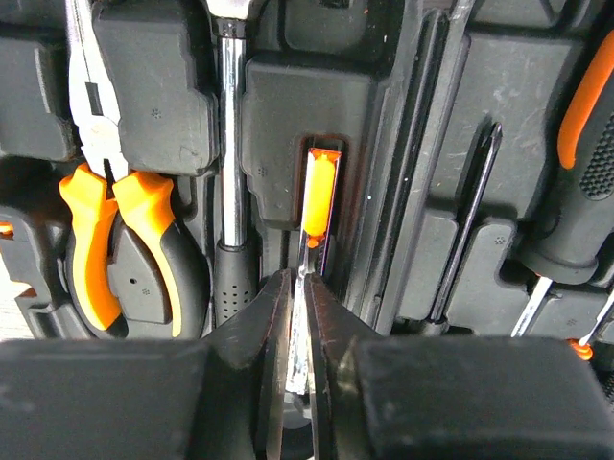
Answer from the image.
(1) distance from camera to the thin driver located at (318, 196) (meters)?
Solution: Close to 0.131 meters.
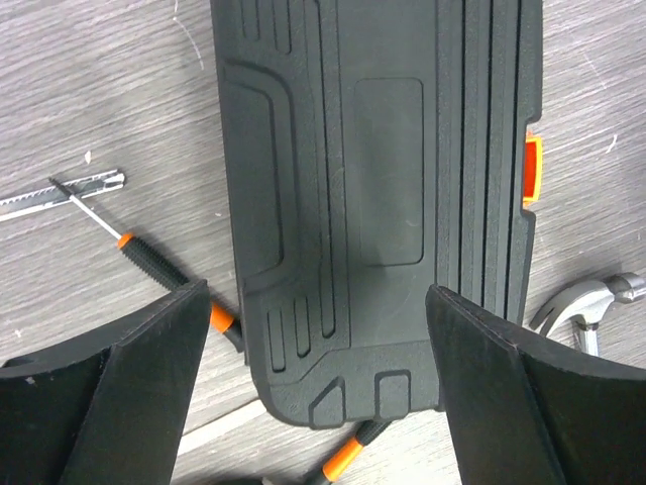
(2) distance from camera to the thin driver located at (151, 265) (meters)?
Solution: Close to 0.221 meters.
